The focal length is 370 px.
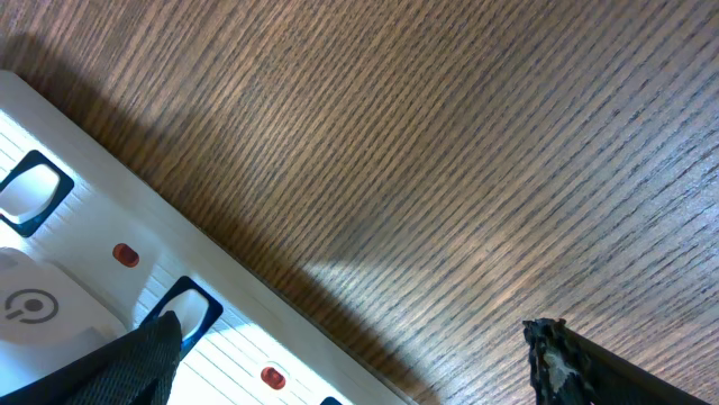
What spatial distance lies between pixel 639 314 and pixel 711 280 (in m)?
0.020

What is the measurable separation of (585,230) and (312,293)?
0.277 feet

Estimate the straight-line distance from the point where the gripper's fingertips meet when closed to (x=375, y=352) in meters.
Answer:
0.032

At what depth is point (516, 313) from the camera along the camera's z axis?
11.2 cm

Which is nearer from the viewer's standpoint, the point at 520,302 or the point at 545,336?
the point at 545,336

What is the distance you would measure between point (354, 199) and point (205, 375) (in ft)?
0.221

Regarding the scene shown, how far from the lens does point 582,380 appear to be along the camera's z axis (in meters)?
0.074

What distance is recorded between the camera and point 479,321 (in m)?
0.114

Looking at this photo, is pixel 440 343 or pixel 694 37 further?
pixel 440 343

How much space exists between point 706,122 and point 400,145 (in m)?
0.077

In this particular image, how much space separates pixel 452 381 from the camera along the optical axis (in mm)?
121

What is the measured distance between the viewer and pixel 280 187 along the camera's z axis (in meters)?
0.114

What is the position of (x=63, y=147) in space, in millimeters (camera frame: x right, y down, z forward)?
(-85, -16, 105)

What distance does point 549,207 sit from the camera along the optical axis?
10.2 cm

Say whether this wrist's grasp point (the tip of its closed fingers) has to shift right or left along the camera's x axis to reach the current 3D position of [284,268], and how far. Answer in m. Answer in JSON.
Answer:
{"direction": "left", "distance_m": 0.023}

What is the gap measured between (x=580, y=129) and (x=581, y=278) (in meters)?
0.043

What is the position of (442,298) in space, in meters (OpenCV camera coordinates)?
(0.027, 0.030, 0.114)

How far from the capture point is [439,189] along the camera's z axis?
10.6cm

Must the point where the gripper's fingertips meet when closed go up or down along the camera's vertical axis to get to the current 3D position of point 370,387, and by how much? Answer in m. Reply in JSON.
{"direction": "down", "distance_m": 0.025}

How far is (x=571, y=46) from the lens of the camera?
0.092 m

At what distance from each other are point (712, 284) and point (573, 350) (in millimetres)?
59

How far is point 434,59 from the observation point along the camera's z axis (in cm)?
9.8

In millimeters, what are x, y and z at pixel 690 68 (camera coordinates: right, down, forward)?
(82, -33, 89)

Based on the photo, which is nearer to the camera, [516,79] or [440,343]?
[516,79]

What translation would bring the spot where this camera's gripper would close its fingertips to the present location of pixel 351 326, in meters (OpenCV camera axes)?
(-0.001, 0.007, 0.026)
